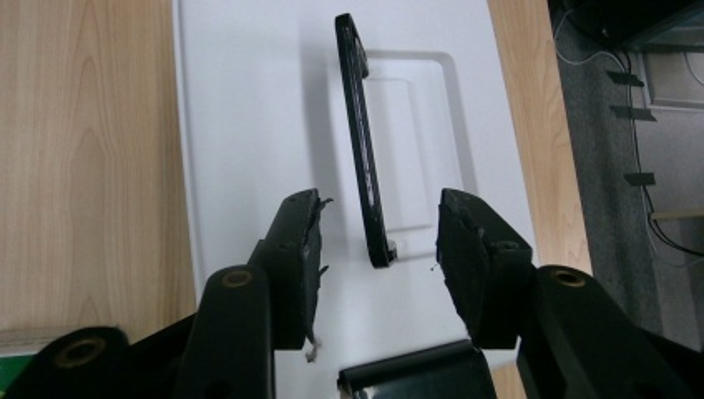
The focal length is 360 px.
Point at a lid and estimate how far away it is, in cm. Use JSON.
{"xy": [249, 100], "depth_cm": 17.1}
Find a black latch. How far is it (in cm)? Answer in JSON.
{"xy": [364, 150], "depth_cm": 15.2}
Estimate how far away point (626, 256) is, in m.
1.222
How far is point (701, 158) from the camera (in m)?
1.395
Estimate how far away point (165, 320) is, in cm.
27.3
